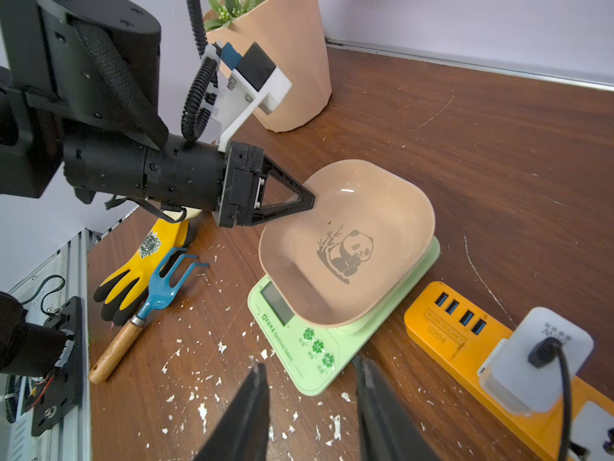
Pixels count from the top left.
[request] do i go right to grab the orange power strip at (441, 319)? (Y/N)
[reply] Y
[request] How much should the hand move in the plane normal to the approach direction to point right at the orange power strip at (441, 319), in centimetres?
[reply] right: 11.0 centimetres, down: 6.6 centimetres
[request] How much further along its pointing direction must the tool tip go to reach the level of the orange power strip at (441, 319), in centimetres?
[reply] 9.8 centimetres
